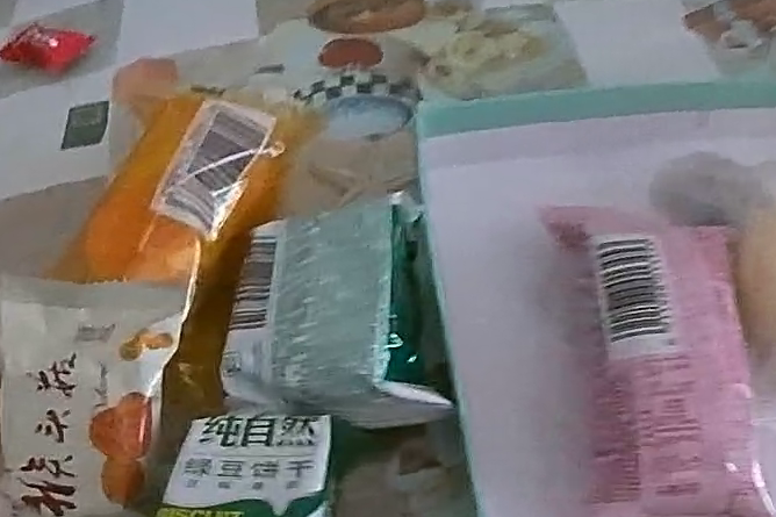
The green-and-white biscuit packet at (330, 298) is at a depth of 19.9 centimeters.
The pink pack at (673, 397) is at a depth of 16.4 centimeters.
The span of the green-and-white biscuit packet at (330, 298) from edge to edge is 5.8 centimeters.
